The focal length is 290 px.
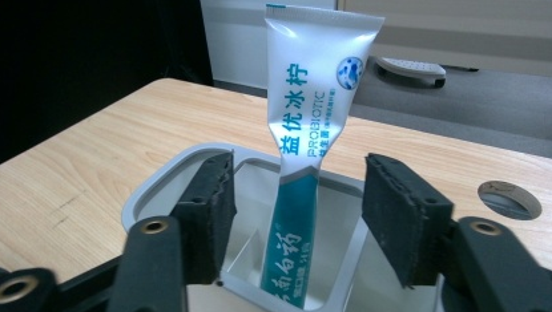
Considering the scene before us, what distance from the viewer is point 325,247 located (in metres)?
0.177

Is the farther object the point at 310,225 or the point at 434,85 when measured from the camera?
the point at 434,85

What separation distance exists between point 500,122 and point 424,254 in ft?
5.308

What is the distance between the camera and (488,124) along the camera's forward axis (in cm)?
132.9

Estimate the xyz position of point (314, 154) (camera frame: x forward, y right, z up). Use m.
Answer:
(0.120, 0.016, 0.001)

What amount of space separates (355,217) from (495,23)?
3.958ft

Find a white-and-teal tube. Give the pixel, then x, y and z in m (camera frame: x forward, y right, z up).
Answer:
(306, 157), at (0.120, 0.013, -0.001)

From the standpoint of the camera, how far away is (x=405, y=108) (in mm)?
1472

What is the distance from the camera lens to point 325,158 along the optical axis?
335mm

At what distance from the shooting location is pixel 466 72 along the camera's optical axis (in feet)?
5.733

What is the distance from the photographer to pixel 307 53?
3.93 inches

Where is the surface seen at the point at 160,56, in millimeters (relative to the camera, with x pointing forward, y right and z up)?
(1401, -564, 487)

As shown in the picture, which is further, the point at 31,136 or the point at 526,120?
the point at 526,120

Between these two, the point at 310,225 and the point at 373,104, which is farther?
the point at 373,104

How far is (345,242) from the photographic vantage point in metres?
0.166

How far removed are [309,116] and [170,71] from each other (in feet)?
4.740

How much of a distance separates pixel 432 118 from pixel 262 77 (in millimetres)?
880

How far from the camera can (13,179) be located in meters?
0.338
